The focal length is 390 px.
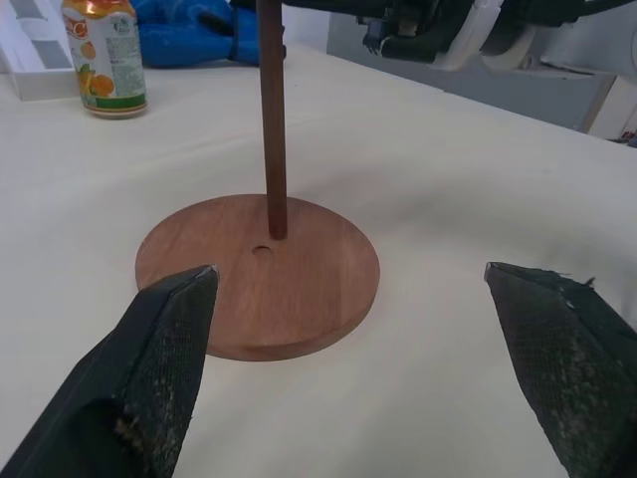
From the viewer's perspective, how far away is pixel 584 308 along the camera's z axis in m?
0.069

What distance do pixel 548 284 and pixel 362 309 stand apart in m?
0.130

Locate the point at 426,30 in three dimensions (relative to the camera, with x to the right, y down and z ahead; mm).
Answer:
(47, -94, 176)

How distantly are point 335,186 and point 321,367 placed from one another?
185 mm

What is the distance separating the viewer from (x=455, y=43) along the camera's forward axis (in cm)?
17.8

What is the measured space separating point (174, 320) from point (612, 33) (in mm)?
228

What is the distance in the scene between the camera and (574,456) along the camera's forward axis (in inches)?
2.72

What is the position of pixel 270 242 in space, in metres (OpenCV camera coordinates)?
(-0.030, 0.001, 0.233)

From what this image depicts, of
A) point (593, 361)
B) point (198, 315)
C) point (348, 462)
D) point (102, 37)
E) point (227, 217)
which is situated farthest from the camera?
point (102, 37)

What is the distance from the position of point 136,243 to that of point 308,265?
0.354 feet

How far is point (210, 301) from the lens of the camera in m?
0.094

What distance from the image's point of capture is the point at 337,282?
0.215 meters

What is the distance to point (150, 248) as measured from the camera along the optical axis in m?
0.217

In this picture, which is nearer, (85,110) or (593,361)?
(593,361)

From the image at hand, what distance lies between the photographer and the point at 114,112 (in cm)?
40.7

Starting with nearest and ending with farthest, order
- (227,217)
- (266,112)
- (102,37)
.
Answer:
(266,112) < (227,217) < (102,37)

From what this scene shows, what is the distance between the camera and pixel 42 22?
46.9 cm

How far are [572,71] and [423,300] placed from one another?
0.142 meters

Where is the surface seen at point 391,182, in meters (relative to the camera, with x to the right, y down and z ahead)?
(0.063, -0.052, 0.355)

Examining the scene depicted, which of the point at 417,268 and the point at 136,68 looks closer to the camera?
the point at 417,268

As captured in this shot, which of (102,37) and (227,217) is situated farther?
(102,37)

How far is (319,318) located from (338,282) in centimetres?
3.0

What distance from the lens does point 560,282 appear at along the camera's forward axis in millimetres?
77
